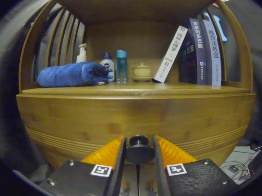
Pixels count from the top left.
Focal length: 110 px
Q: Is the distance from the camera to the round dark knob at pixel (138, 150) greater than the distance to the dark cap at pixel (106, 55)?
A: no
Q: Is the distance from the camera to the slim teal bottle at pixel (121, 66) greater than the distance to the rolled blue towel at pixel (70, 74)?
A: yes
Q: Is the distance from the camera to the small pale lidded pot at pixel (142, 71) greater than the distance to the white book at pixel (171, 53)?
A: yes
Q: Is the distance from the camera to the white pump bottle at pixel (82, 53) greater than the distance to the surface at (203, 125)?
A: yes
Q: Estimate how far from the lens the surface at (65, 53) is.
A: The camera is 33.4 cm from the surface at (65, 53).
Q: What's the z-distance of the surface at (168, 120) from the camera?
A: About 16.1 cm from the camera.
